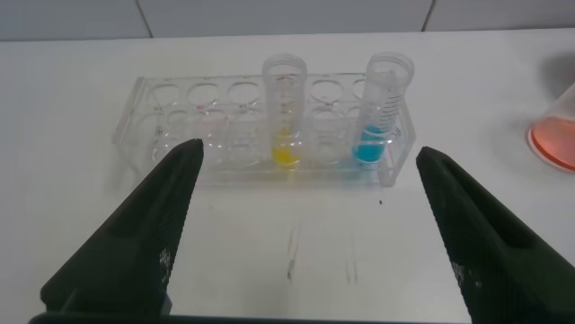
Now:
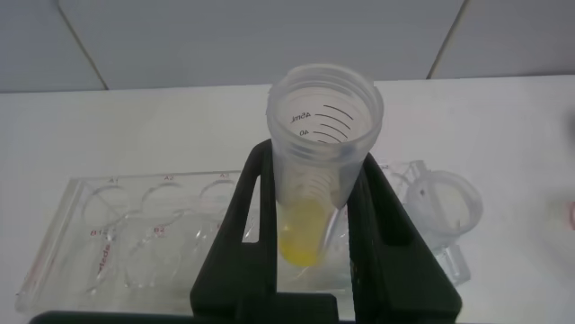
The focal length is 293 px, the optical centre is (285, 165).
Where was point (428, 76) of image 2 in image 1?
[422, 29]
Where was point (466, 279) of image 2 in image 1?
hidden
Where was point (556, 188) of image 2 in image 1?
[520, 115]
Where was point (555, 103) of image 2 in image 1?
[536, 52]
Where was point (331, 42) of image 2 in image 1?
out of view
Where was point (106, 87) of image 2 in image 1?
[151, 36]
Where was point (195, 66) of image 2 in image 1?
[223, 17]
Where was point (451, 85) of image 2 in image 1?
[443, 36]
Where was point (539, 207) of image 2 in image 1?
[502, 128]
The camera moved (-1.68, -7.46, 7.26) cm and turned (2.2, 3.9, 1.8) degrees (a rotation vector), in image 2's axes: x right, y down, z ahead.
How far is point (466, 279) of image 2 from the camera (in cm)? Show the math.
In image 1: hidden, so can't triangulate
Estimated depth: about 22.3 cm
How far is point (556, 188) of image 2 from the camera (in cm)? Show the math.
In image 1: (520, 115)
Lens distortion: small
Corrected for the turn = (520, 115) rotated by (-2.2, -3.9, -1.8) degrees = (486, 122)
Shift in x = 486 - 556 = -70 px
Pixels from centre = 486 - 285 = 201 px
Depth = (focal length * move right - pixels from centre * move ahead) / shift = (293 * (-1.68) - 201 * 7.26) / (-70) = (-492.24 - 1459.26) / (-70) = -1951.5 / (-70) = 27.9 cm
